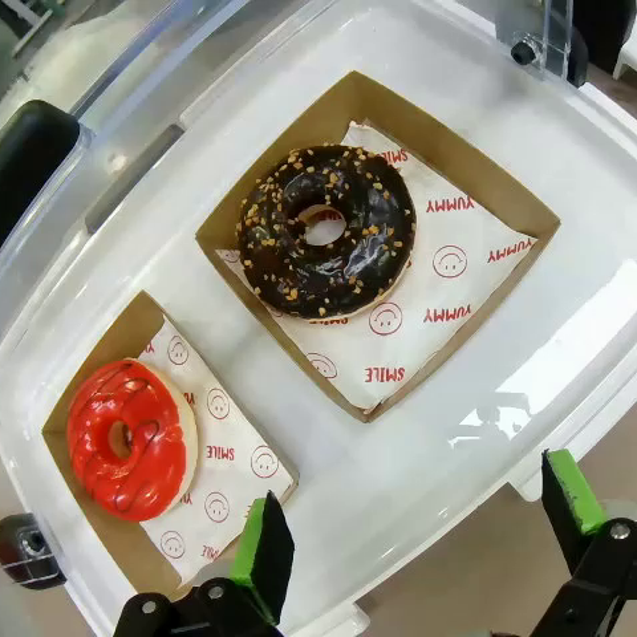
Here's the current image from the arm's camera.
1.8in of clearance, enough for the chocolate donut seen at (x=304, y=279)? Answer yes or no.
No.
